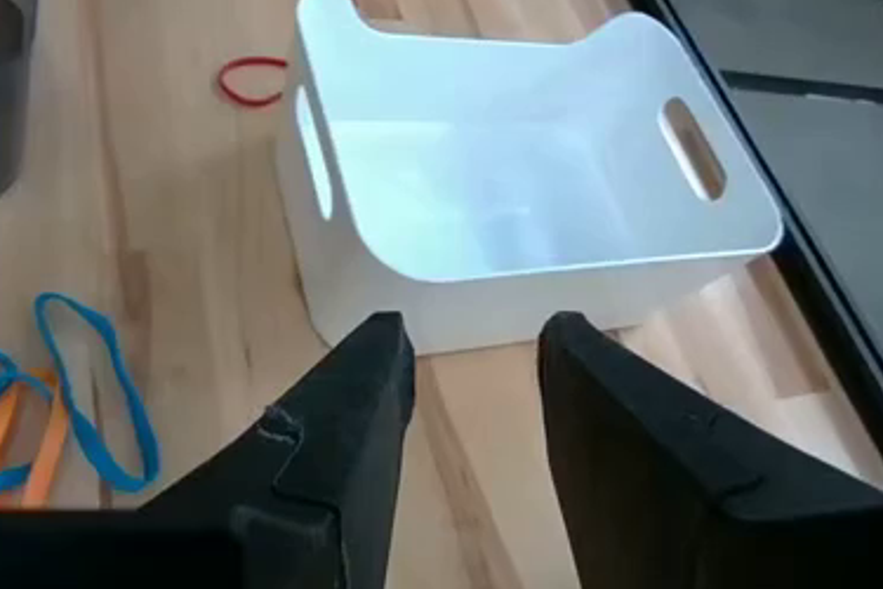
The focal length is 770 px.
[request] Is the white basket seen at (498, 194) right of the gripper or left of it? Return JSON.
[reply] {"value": "right"}
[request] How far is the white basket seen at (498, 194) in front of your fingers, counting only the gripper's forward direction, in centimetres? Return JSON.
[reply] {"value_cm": 26.9}
